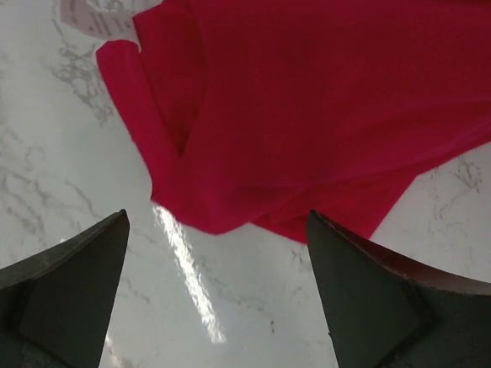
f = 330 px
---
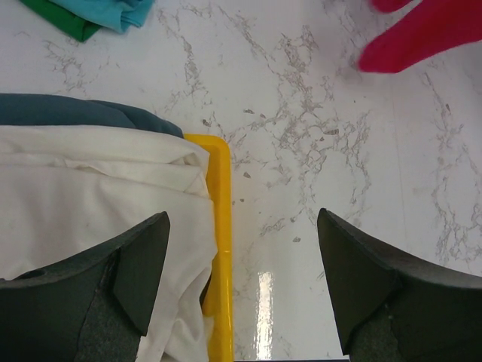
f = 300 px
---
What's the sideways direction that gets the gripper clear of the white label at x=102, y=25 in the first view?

Right

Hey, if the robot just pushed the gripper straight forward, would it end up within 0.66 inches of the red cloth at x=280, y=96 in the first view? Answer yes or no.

No

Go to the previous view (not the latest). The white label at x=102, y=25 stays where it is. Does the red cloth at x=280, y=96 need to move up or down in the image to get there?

Up

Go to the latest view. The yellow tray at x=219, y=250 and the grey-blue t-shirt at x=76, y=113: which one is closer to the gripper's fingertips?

The yellow tray

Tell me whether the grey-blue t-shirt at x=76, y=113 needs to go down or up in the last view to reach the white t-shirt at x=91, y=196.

Down

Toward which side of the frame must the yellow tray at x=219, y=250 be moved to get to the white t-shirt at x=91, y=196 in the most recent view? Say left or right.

Left

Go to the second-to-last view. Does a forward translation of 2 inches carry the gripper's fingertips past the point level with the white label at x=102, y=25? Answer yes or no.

No

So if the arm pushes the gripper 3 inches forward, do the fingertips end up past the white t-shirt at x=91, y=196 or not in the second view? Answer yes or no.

Yes

